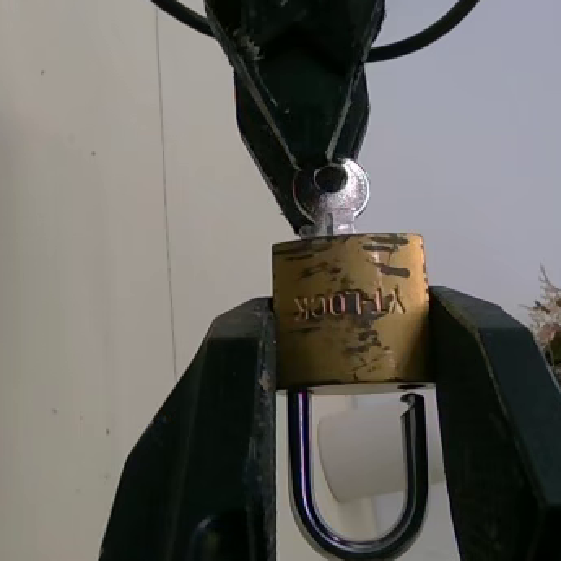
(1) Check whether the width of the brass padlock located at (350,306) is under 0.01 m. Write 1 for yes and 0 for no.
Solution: 0
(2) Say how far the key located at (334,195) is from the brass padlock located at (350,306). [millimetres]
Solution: 22 mm
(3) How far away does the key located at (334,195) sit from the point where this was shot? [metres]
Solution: 0.107 m
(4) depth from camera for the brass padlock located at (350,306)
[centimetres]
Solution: 9.3 cm
